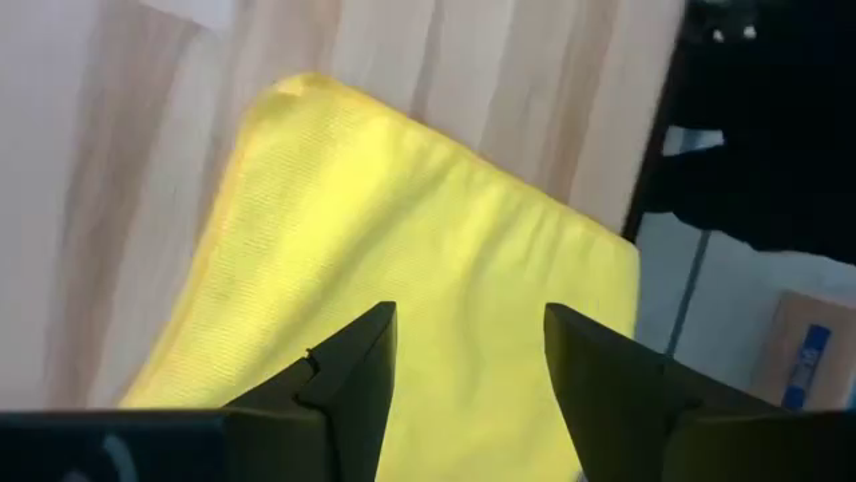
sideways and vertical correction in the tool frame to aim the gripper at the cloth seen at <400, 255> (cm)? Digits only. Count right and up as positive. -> -2.7, -2.8
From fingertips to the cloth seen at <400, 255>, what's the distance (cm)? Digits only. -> 12.3
